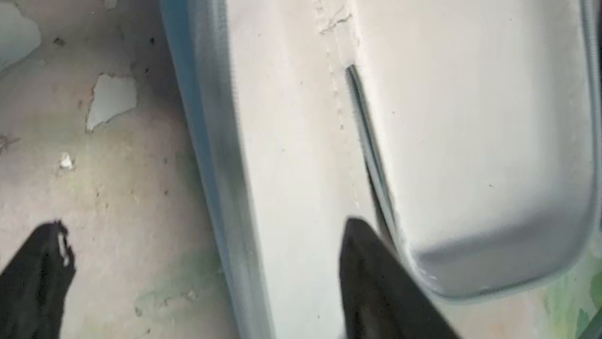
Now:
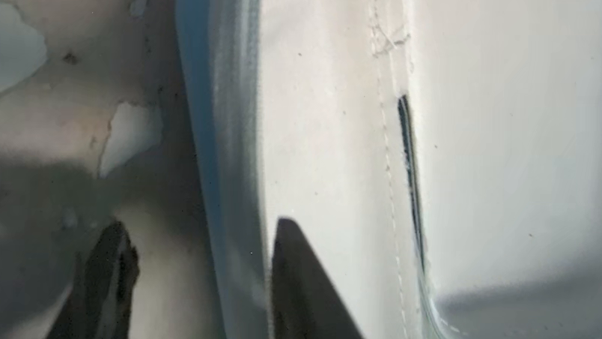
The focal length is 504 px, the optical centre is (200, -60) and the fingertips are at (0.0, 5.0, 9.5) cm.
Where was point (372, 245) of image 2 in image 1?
[335, 195]
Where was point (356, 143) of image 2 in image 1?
[314, 108]
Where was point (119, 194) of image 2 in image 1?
[103, 145]
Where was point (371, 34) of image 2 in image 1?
[316, 15]
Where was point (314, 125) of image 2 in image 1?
[277, 94]
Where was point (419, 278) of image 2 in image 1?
[382, 224]
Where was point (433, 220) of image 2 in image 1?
[395, 176]
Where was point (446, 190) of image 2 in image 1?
[405, 149]
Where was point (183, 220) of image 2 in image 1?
[159, 167]
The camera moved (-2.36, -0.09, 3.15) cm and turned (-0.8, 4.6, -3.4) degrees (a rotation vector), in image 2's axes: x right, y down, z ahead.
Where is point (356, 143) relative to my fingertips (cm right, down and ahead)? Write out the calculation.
In image 1: (314, 108)
Lens distortion: small
Corrected for the turn = (314, 108) rotated by (0.8, -4.6, 3.4) degrees = (262, 103)
Disparity in x = 262 - 356 = -94 px
Pixels from centre = 262 - 200 = 62 px
Depth = (focal length * move right - pixels from centre * move ahead) / disparity = (504 * (-2.36) - 62 * 3.15) / (-94) = (-1189.44 - 195.3) / (-94) = -1384.74 / (-94) = 14.7 cm
Right of the camera: about 4.6 cm
Down from the camera: about 5.5 cm
Offset = (right, down, depth) - fingertips = (4.6, 5.5, 14.7) - (0.0, 5.0, 9.5) = (4.6, 0.5, 5.2) cm
Between the fingers? no
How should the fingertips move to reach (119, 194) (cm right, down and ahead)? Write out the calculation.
In image 1: (103, 145)
Lens distortion: small
Corrected for the turn = (103, 145) rotated by (0.8, -4.6, 3.4) degrees = (49, 133)
Disparity in x = 49 - 119 = -70 px
Pixels from centre = 49 - 200 = -151 px
Depth = (focal length * move right - pixels from centre * move ahead) / disparity = (504 * (-2.36) - (-151) * 3.15) / (-70) = (-1189.44 - (-475.65)) / (-70) = -713.79 / (-70) = 10.2 cm
Right of the camera: about -1.6 cm
Down from the camera: about 4.8 cm
Offset = (right, down, depth) - fingertips = (-1.6, 4.8, 10.2) - (0.0, 5.0, 9.5) = (-1.6, -0.2, 0.7) cm
Between the fingers? maybe
